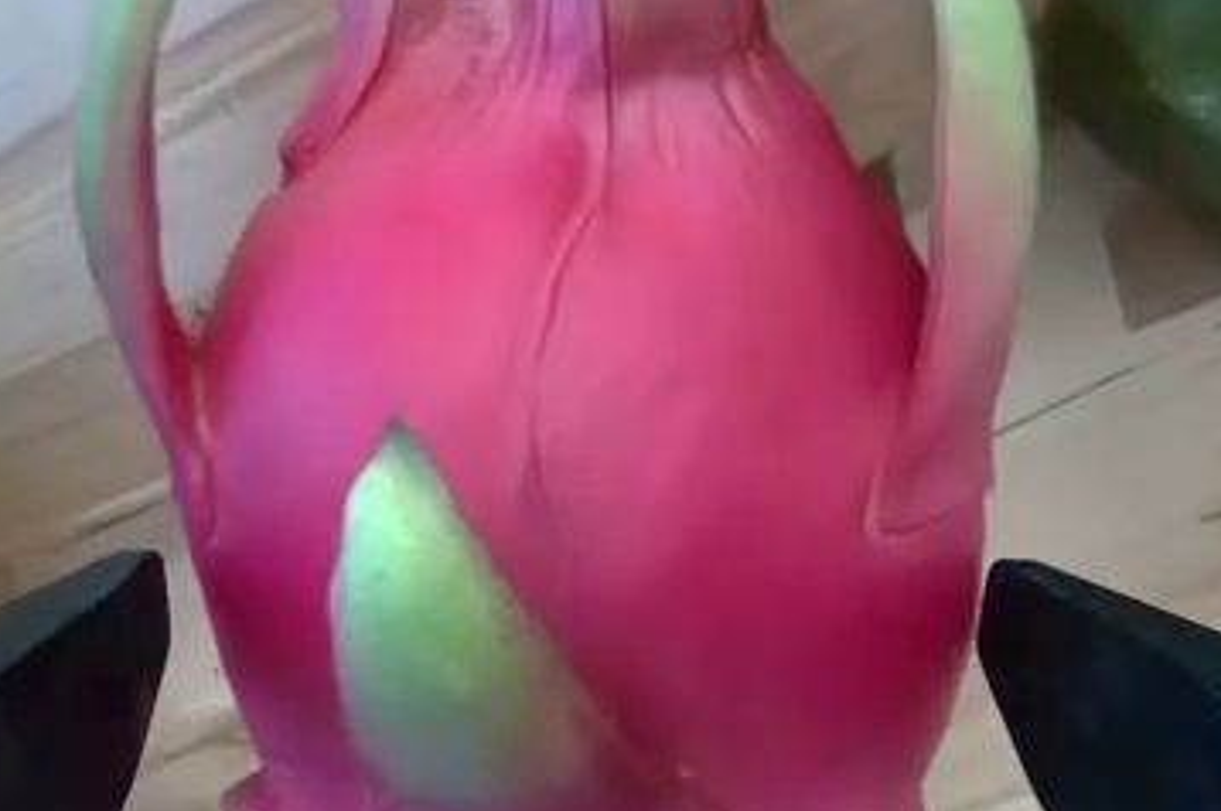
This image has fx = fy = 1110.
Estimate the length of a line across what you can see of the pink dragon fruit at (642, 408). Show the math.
Actual size ≈ 7.9 cm
Endpoints: (151, 408), (994, 408)
Size in the image = 994 - 151 = 843 px
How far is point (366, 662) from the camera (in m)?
0.087
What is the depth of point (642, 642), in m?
0.094
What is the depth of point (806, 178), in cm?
9.7
